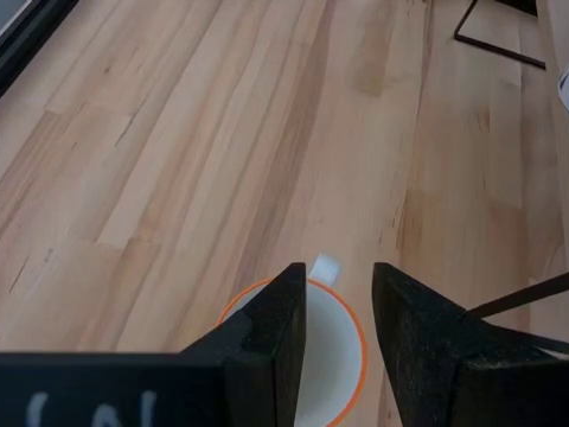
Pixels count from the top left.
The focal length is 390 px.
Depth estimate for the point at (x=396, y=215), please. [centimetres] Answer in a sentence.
The range from the camera to the point at (x=396, y=215) is 37.6 centimetres.
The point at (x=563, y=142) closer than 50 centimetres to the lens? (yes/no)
yes
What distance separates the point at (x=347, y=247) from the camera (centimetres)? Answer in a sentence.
From where the picture was taken, the point at (x=347, y=247) is about 35.4 centimetres away.
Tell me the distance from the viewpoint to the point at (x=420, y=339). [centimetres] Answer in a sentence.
Along the camera's viewing axis, the point at (x=420, y=339) is 7.1 centimetres out.
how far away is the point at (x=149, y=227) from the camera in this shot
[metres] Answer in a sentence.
The point at (x=149, y=227) is at a depth of 0.334 metres.
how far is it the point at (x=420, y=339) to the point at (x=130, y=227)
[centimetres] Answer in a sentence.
Measured point to point, the point at (x=420, y=339) and the point at (x=130, y=227) are 30.4 centimetres apart.
